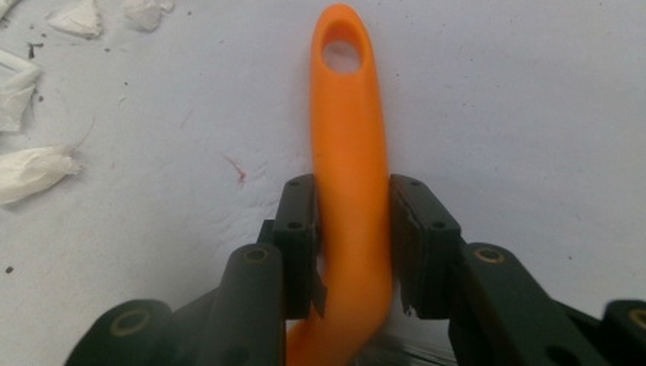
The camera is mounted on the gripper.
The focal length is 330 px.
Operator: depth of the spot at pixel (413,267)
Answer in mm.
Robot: 75 millimeters
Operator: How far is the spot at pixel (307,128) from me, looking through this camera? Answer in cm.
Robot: 12.3 centimeters
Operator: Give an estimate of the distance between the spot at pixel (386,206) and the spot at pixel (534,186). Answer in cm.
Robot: 6.4 centimeters
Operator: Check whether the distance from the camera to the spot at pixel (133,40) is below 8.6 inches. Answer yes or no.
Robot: yes
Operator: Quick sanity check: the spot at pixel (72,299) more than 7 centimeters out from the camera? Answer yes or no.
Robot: yes
